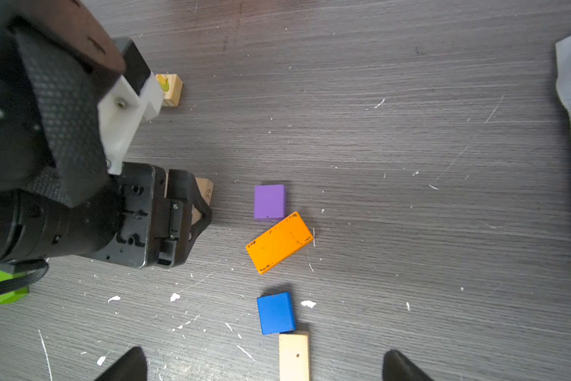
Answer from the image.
Prompt: The length of the orange brick near (288,236) is what?
Response: About 57 mm

Prompt: depth of the orange brick near (288,236)
Response: About 225 mm

Prompt: To grasp the orange brick near (288,236), what opening width is needed?
Response: About 29 mm

Prompt: Give me the depth of the blue cube near (276,312).
Response: About 215 mm

Prompt: Looking at the blue cube near (276,312), how wide is it?
Response: About 30 mm

